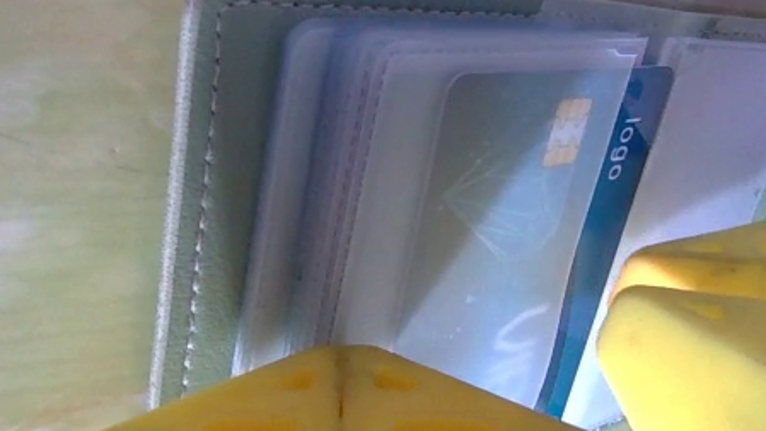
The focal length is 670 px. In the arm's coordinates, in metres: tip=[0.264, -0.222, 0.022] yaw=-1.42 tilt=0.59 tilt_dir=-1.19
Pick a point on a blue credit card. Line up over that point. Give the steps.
Blue credit card: pixel (650, 82)
Where the gripper would land: (342, 338)
Gap right in the picture ~ 0.062 m
Gap up in the picture ~ 0.029 m
Picture right, in the arm's axes = (cos(yaw), sin(yaw)) = (cos(-1.42), sin(-1.42)) = (0.150, -0.989)
Picture up, in the arm's axes = (-sin(yaw), cos(yaw)) = (0.989, 0.150)
Move = gap right * picture right + gap up * picture up = 0.062 * (0.150, -0.989) + 0.029 * (0.989, 0.150) = (0.038, -0.057) m
New position = tip + move = (0.264, -0.222) + (0.038, -0.057) = (0.302, -0.279) m
Length of the move = sqrt(0.038**2 + (-0.057)**2) = 0.069 m
Lined up to begin with (within 0.02 m)? 0.069 >= 0.02, so no
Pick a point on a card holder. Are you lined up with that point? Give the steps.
Card holder: pixel (241, 19)
Where the gripper would land: (342, 338)
Gap right in the picture ~ -0.011 m
Gap up in the picture ~ 0.046 m
Picture right, in the arm's axes = (cos(yaw), sin(yaw)) = (cos(-1.42), sin(-1.42)) = (0.150, -0.989)
Picture up, in the arm's axes = (-sin(yaw), cos(yaw)) = (0.989, 0.150)
Move = gap right * picture right + gap up * picture up = -0.011 * (0.150, -0.989) + 0.046 * (0.989, 0.150) = (0.044, 0.018) m
New position = tip + move = (0.264, -0.222) + (0.044, 0.018) = (0.308, -0.204) m
Length of the move = sqrt(0.044**2 + 0.018**2) = 0.048 m
Lined up (within 0.02 m)? 0.048 >= 0.02, so no
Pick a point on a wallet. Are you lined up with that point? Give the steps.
Wallet: pixel (423, 171)
Where the gripper would land: (342, 338)
Gap right in the picture ~ 0.010 m
Gap up in the picture ~ 0.026 m
Picture right, in the arm's axes = (cos(yaw), sin(yaw)) = (cos(-1.42), sin(-1.42)) = (0.150, -0.989)
Picture up, in the arm's axes = (-sin(yaw), cos(yaw)) = (0.989, 0.150)
Move = gap right * picture right + gap up * picture up = 0.010 * (0.150, -0.989) + 0.026 * (0.989, 0.150) = (0.027, -0.006) m
New position = tip + move = (0.264, -0.222) + (0.027, -0.006) = (0.291, -0.228) m
Length of the move = sqrt(0.027**2 + (-0.006)**2) = 0.028 m
Lined up (within 0.02 m)? 0.028 >= 0.02, so no
